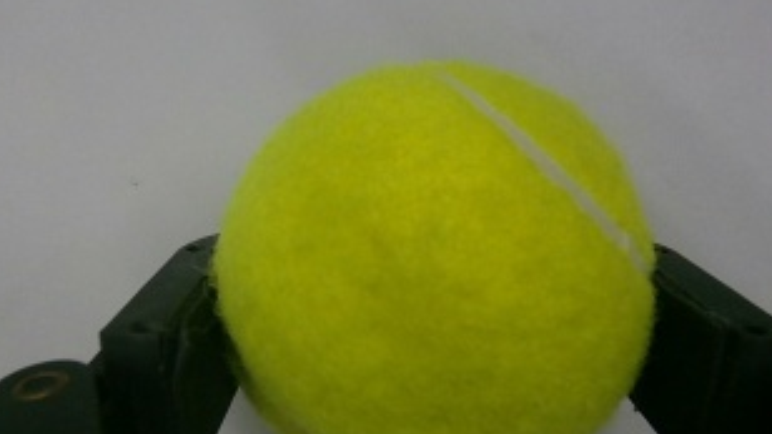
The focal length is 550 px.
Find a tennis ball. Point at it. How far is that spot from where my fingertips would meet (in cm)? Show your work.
Where the fingertips would meet: at (418, 267), depth: about 11.2 cm
Tennis ball: at (432, 254), depth: about 6.1 cm
Ahead = object depth - fingertip depth = 6.1 - 11.2 = -5.1 cm
Right of the fingertips: about -0.2 cm
Down from the fingertips: about -0.4 cm
Distance = sqrt(ahead^2 + right^2 + down^2) = sqrt((-5.1)^2 + (-0.2)^2 + (-0.4)^2) = 5.1 cm
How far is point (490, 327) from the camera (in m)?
0.061
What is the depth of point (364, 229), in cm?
6.2
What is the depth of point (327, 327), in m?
0.064
